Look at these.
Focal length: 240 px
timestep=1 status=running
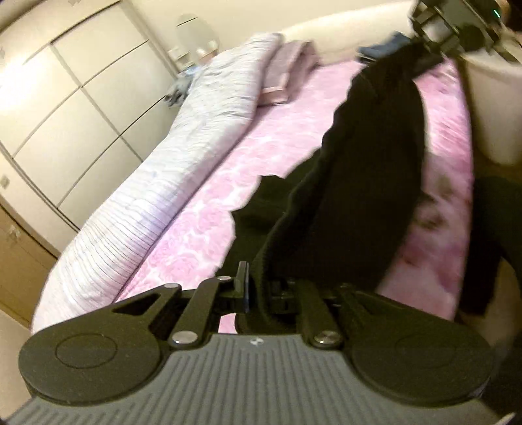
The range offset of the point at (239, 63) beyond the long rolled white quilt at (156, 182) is 22.4 cm.
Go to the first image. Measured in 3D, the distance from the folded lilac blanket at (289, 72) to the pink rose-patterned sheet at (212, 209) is 79.1 cm.
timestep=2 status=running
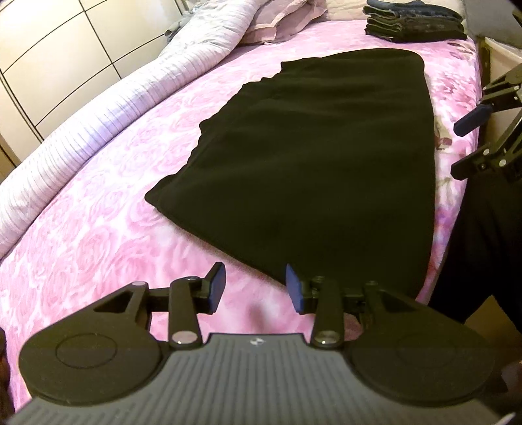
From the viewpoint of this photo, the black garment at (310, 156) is 24.9 cm away.
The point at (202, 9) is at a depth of 96.0 cm.
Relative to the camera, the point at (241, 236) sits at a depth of 21.7 cm.
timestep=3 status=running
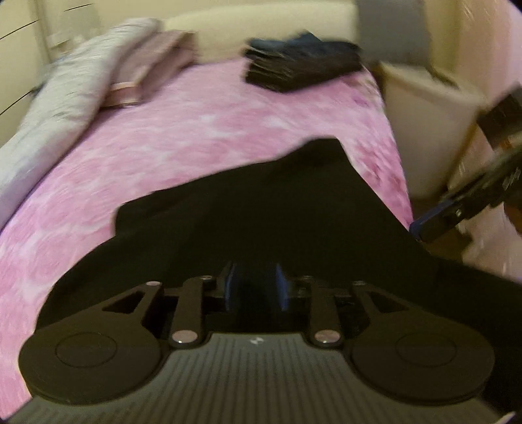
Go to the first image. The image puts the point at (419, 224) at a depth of 37.2 cm.
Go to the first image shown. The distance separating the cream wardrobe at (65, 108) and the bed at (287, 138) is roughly 189.6 cm.
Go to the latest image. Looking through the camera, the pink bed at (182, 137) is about 46.3 cm away.
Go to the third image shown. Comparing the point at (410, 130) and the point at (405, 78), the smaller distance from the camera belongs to the point at (405, 78).
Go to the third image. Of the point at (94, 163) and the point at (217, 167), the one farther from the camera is the point at (94, 163).
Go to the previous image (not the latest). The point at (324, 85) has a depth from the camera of 34.3 cm.
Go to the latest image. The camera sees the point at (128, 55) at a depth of 66.6 cm.
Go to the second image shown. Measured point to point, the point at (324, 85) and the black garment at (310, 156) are 17.9 cm apart.
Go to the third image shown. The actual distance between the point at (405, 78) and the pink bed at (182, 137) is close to 71.7 cm.
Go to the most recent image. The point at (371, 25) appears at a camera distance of 58.1 cm.
